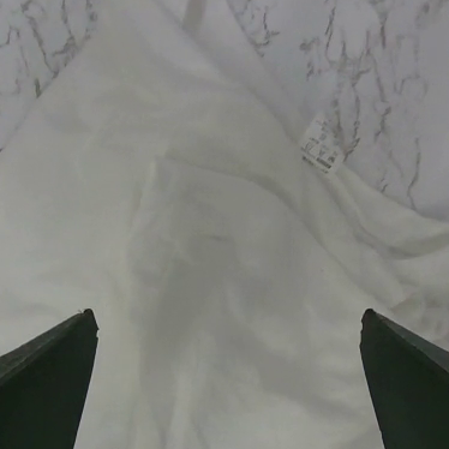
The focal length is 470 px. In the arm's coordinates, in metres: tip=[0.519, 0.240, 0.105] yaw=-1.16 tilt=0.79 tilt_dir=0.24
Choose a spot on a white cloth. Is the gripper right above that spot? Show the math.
White cloth: pixel (154, 198)
Going straight down, the gripper lands at: (198, 284)
Offset right in the picture ≈ -0.021 m
Offset up in the picture ≈ 0.042 m
Picture right, in the arm's axes = (cos(yaw), sin(yaw)) = (cos(-1.16), sin(-1.16)) = (0.399, -0.917)
Picture up, in the arm's axes = (-sin(yaw), cos(yaw)) = (0.917, 0.399)
Move = offset right * picture right + offset up * picture up = -0.021 * (0.399, -0.917) + 0.042 * (0.917, 0.399) = (0.030, 0.036) m
New position = tip + move = (0.519, 0.240) + (0.030, 0.036) = (0.549, 0.276) m
Length of the move = sqrt(0.030^2 + 0.036^2) = 0.047 m
Lined up (within 0.02 m)? 0.047 >= 0.02, so no
